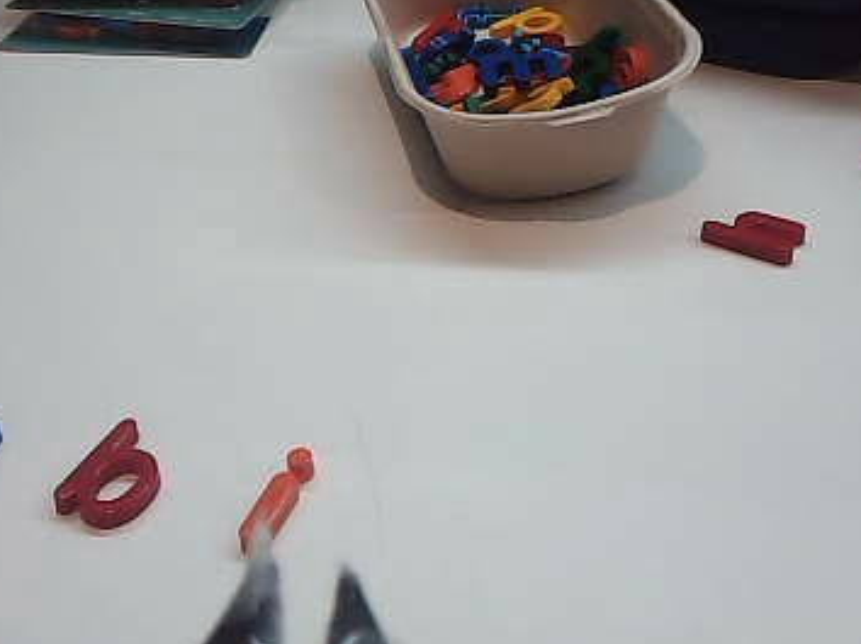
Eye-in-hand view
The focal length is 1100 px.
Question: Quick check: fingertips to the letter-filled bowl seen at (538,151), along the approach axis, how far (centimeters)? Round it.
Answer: 28 cm.

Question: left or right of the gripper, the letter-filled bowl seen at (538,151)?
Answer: Right.

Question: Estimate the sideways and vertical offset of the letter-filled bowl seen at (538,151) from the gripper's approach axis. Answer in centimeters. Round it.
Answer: 5 cm right, 12 cm down.

